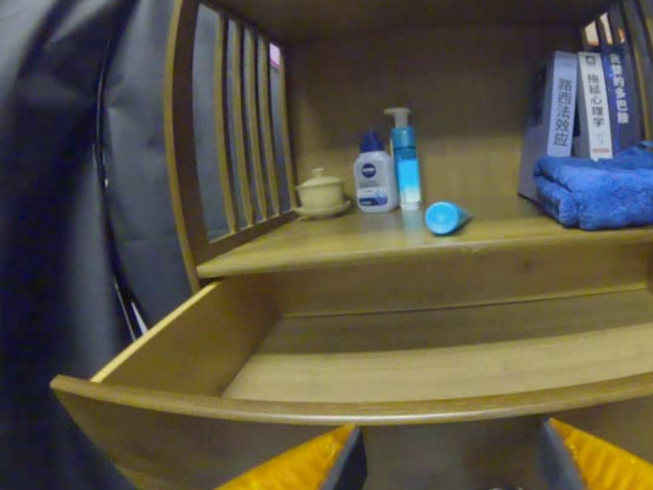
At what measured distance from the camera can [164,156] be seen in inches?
28.97

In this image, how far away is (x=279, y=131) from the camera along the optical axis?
672mm

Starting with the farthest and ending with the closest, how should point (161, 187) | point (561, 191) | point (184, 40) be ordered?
point (161, 187)
point (184, 40)
point (561, 191)

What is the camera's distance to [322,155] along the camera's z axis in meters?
0.70

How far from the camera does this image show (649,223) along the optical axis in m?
0.28

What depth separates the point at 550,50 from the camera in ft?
1.81

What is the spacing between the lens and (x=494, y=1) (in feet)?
1.54

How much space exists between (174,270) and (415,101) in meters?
0.58

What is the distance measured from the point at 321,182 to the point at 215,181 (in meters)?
0.23

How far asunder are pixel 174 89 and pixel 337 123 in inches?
14.39

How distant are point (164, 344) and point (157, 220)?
523mm

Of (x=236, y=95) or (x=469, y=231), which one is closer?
(x=469, y=231)

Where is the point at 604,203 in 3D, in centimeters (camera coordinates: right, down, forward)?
(24.0, -4.9, 28.8)

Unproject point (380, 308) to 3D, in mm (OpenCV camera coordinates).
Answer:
(64, 88, 479)

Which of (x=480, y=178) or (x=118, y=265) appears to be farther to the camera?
(x=118, y=265)

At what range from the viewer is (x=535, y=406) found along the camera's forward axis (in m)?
0.12

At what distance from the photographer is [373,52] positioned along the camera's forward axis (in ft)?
2.08
